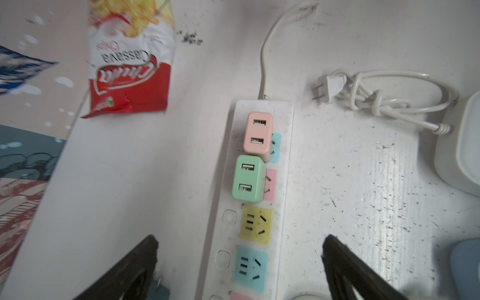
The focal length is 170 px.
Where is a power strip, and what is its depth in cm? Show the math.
Position in the image: (244, 261)
Endpoints: (219, 197), (284, 204)
Apparent size = sqrt((284 - 219)^2 + (204 - 197)^2) = 65 px
Physical size: about 7.7 cm
Depth = focal length * physical size / apparent size = 170 * 7.7 / 65 = 20.1 cm
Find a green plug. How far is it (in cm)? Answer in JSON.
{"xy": [250, 168], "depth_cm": 16.1}
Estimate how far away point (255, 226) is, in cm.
18.9
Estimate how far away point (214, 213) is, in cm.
23.5
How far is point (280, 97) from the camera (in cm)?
25.0
